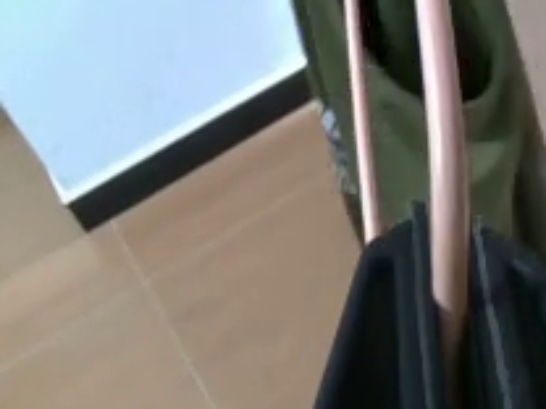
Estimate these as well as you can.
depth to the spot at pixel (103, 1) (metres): 1.86
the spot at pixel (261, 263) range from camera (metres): 1.72
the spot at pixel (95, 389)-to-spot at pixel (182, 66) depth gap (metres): 0.34
